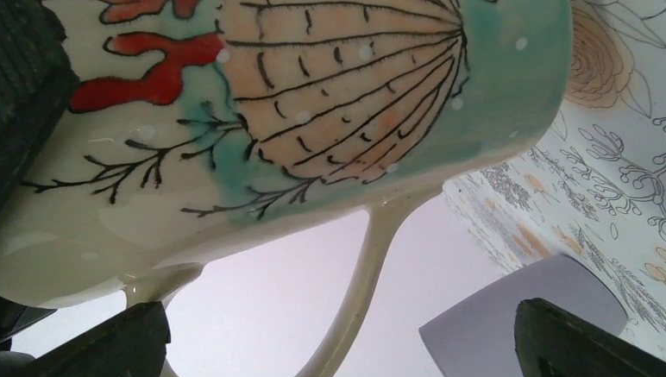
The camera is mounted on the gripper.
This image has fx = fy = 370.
**Question:** What's the distance from my viewpoint to the spot at pixel <348, 206> in centimetres? A rough figure will do.
**Answer:** Approximately 9 centimetres.

**Question:** What's the distance from my viewpoint to the spot at pixel <600, 118> in centimetres? A rough figure will do.
**Answer:** Approximately 12 centimetres.

**Question:** What's the distance from my viewpoint to the spot at pixel <437, 346> in centimetres? A rough figure will do.
**Answer:** Approximately 23 centimetres.

**Question:** What's the distance from my viewpoint to the spot at pixel <344, 34> in centimetres? A rough figure will do.
**Answer:** Approximately 7 centimetres.

**Question:** What's the distance from my viewpoint to the spot at pixel <369, 108> in centimetres? A rough figure will do.
**Answer:** Approximately 7 centimetres.

**Question:** What's the distance from my viewpoint to the spot at pixel <250, 354> in centimetres? A rough figure will do.
**Answer:** Approximately 56 centimetres.

